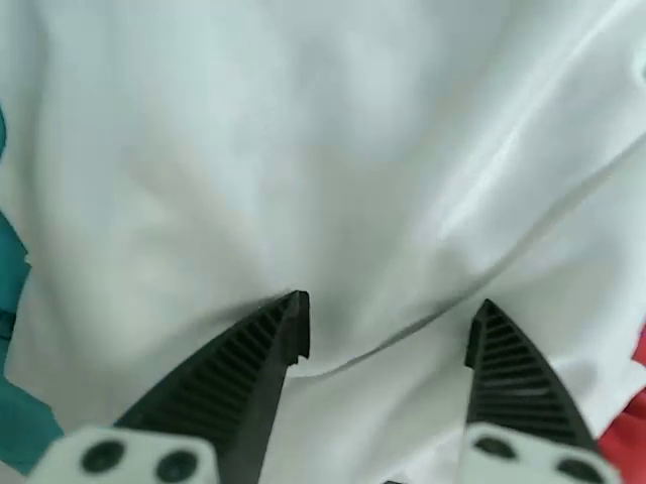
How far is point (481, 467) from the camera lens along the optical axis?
0.234 ft

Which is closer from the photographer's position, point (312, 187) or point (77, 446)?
point (77, 446)

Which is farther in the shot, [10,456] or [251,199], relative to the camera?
[10,456]

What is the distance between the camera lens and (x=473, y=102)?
0.382 feet

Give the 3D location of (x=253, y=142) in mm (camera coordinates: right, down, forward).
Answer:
(-21, -27, 124)

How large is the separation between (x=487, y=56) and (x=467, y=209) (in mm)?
39

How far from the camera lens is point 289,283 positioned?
13.6 cm

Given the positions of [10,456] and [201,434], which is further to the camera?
[10,456]

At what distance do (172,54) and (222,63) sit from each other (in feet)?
0.041

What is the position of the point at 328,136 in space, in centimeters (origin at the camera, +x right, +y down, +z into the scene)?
(-0.1, -2.9, 12.3)

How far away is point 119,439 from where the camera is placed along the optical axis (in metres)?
0.076

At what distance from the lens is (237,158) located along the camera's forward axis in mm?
124

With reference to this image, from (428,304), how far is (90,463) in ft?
0.303

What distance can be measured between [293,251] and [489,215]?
0.185ft

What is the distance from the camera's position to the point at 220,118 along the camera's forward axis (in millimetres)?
121

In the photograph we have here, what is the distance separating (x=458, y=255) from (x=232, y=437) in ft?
0.253

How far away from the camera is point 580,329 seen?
12.4 cm

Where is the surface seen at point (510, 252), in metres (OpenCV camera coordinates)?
(0.050, 0.003, 0.129)

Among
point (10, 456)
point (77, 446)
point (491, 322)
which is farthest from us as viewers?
point (10, 456)

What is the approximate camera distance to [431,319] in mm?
137

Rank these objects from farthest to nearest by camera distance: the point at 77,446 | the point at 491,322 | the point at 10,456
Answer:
the point at 10,456 > the point at 491,322 > the point at 77,446

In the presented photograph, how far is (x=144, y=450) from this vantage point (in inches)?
2.91
